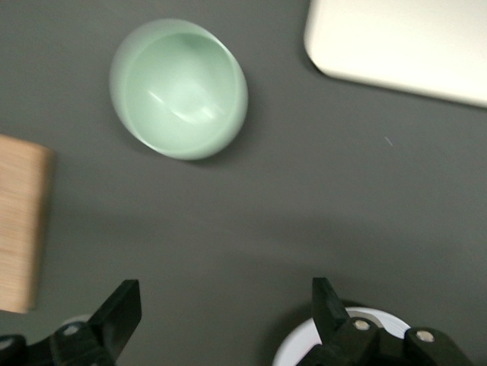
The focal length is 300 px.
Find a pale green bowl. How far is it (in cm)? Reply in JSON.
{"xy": [178, 87], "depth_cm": 35.8}
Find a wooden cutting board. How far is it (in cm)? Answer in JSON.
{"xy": [24, 160], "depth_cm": 36.5}
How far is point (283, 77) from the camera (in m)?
0.36
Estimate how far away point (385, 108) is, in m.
0.36
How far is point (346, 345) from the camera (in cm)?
9.3
